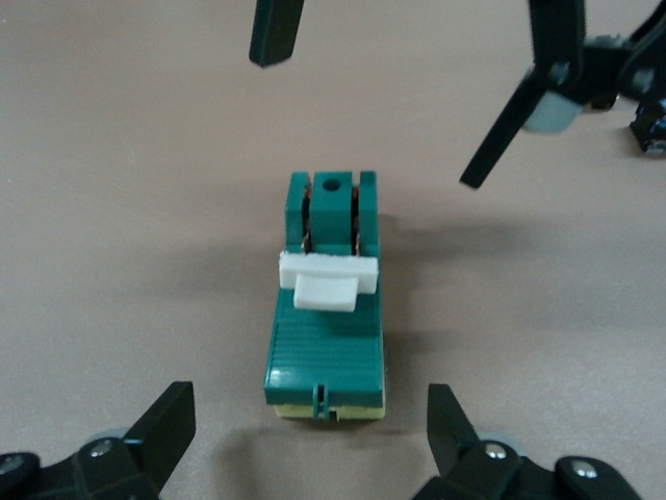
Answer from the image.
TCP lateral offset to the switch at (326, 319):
Right by 6 millimetres.
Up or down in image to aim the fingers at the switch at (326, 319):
Up.
